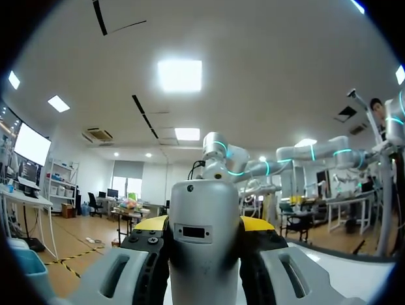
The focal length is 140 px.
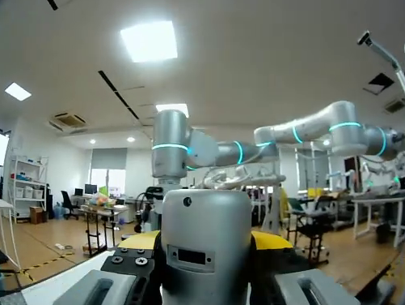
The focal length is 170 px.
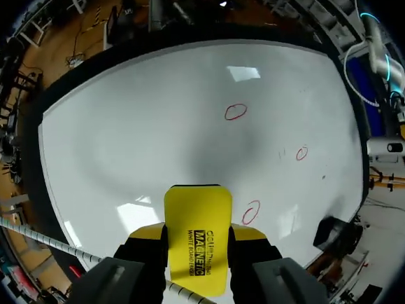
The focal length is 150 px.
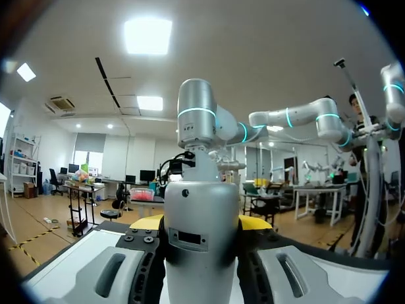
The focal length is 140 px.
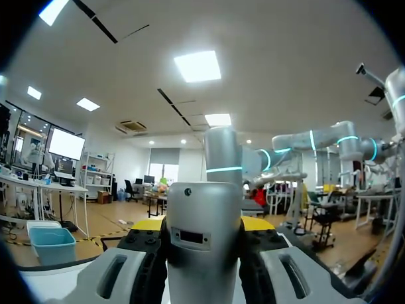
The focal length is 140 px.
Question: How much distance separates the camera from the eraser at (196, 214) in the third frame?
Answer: Around 0.1 meters.

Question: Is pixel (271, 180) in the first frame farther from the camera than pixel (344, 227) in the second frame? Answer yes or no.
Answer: No.

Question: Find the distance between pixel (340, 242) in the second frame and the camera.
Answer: Around 1.9 meters.

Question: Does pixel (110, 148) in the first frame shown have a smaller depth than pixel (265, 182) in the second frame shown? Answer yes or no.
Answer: No.

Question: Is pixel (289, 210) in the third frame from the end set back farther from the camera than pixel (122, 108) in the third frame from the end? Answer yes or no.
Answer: Yes.

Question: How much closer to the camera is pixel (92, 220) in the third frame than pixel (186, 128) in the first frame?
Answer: 3.0 meters.

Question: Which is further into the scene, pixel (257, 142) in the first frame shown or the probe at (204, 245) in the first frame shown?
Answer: Pixel (257, 142) in the first frame shown.

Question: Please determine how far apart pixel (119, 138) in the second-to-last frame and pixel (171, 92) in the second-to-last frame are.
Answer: Around 3.0 meters.

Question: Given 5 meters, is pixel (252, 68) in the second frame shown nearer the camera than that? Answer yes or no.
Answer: Yes.

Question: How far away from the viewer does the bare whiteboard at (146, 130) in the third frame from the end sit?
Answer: Around 0.2 meters.

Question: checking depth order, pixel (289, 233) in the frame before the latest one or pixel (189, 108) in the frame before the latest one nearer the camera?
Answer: Pixel (189, 108) in the frame before the latest one.

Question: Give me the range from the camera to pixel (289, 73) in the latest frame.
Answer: Around 1.6 meters.

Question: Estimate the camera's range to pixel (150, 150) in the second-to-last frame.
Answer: Around 4.7 meters.

